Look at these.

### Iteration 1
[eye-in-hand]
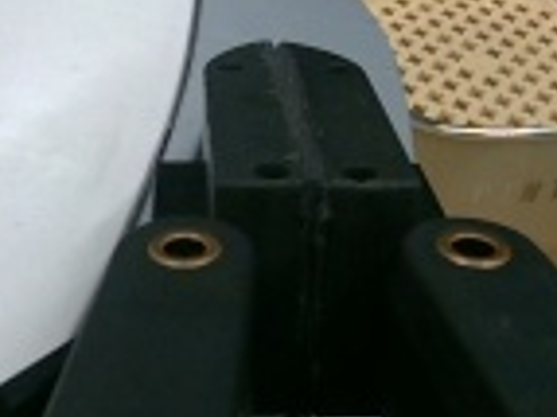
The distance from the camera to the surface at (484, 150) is 316 mm.
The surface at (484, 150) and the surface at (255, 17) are 196 mm apart.
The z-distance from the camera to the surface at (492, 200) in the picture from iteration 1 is 338 mm.

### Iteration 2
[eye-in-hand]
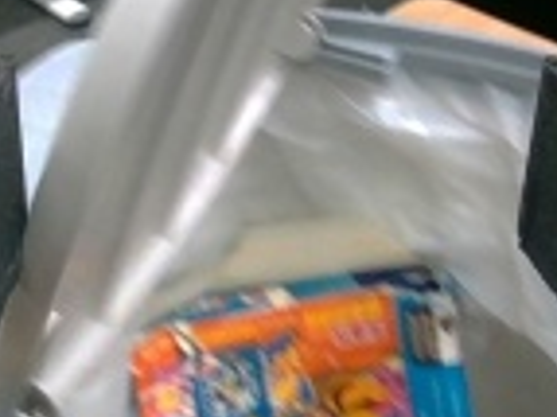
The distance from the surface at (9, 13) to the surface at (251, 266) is 1918 mm.
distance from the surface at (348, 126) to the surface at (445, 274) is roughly 64 mm
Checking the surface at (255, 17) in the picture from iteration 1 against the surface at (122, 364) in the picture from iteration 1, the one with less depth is the surface at (122, 364) in the picture from iteration 1.
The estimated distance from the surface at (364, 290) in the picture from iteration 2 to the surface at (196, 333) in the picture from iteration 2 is 58 mm.
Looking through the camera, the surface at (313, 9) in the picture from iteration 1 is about 146 mm away.
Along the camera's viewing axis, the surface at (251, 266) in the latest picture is 293 mm out.
